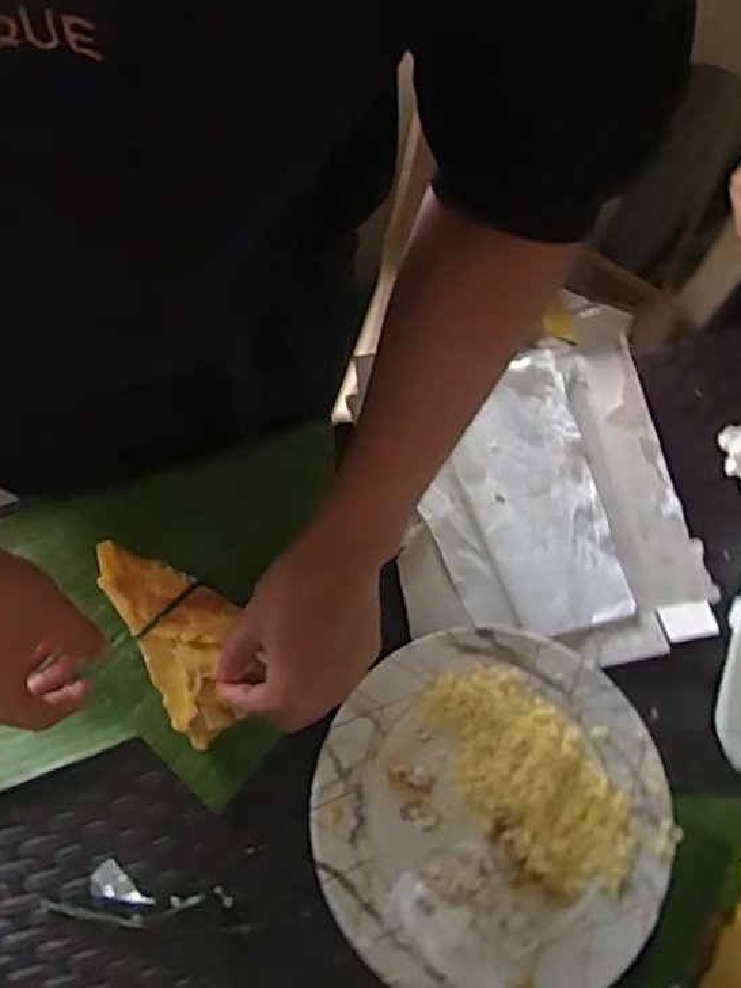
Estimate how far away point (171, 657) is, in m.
0.51
